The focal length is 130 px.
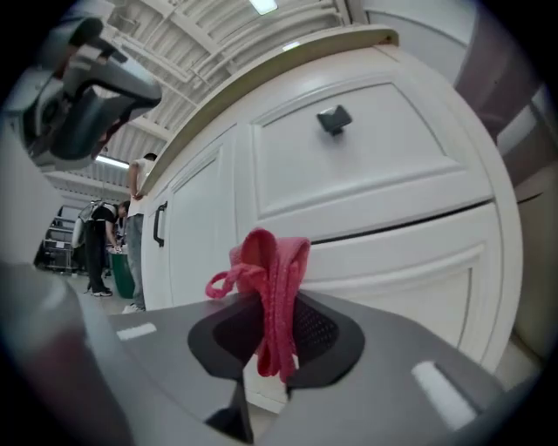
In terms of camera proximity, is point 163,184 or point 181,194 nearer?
point 181,194

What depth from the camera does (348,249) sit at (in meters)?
0.098

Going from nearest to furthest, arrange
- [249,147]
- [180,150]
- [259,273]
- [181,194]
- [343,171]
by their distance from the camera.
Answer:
[259,273] → [343,171] → [249,147] → [181,194] → [180,150]

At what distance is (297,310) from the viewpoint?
0.086 m

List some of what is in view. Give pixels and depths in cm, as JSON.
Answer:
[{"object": "cloth", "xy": [271, 280], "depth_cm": 9.0}]

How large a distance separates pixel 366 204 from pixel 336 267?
0.190ft

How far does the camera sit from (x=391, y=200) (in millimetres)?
88

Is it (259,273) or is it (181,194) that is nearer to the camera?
(259,273)

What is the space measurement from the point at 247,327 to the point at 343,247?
91 millimetres

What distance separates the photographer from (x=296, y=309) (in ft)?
0.288

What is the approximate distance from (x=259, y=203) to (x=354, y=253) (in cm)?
10.9

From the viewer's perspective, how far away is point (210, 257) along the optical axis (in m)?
0.178

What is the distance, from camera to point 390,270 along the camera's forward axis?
0.267ft

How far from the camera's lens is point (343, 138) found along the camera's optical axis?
11.4cm

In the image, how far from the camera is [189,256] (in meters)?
0.207

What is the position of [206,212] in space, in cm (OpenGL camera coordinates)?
(-12.0, 1.5, -19.7)

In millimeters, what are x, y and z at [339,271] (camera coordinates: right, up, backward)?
(48, -41, -99)

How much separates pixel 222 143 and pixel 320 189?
0.643ft
